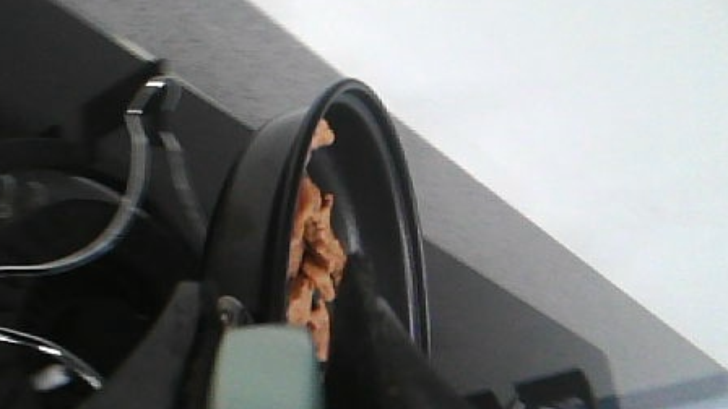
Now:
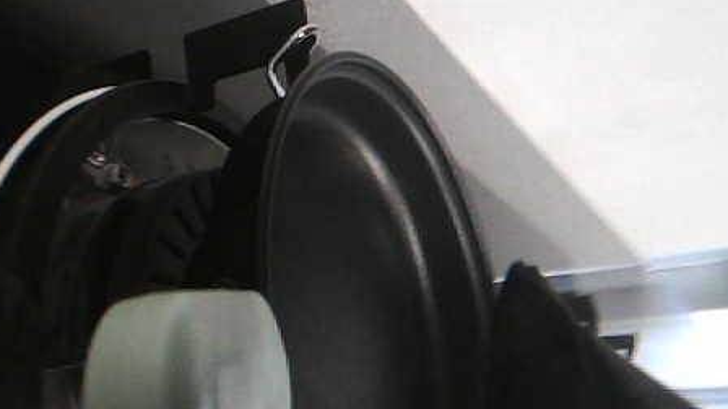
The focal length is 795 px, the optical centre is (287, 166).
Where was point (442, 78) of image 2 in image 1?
[420, 170]
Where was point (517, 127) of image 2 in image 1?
[526, 221]
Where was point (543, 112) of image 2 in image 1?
[546, 203]
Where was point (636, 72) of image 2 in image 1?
[621, 151]
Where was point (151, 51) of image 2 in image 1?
[64, 126]
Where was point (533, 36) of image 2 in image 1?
[503, 122]
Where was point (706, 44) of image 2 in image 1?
[679, 115]
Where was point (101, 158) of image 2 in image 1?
out of view
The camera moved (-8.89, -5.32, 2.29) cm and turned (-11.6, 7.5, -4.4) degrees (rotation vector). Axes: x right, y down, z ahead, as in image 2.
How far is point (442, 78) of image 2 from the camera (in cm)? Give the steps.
Match in image 1: (420, 170)
Lens distortion: small
With the camera's turn undone = (420, 170) rotated by (11.6, -7.5, 4.4) degrees = (321, 14)
Parallax in x = 321 - 442 = -121 px
Pixels from centre = 321 - 287 = 34 px
Depth = (focal length × move right - pixels from centre × move ahead) / parallax = (795 × (-8.89) - 34 × 2.29) / (-121) = (-7067.55 - 77.86) / (-121) = -7145.41 / (-121) = 59.1 cm
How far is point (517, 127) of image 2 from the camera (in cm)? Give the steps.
Match in image 1: (526, 221)
Lens distortion: small
With the camera's turn undone = (526, 221) rotated by (11.6, -7.5, 4.4) degrees = (418, 74)
Parallax in x = 418 - 517 = -99 px
Pixels from centre = 418 - 287 = 131 px
Depth = (focal length × move right - pixels from centre × move ahead) / parallax = (795 × (-8.89) - 131 × 2.29) / (-99) = (-7067.55 - 299.99) / (-99) = -7367.54 / (-99) = 74.4 cm
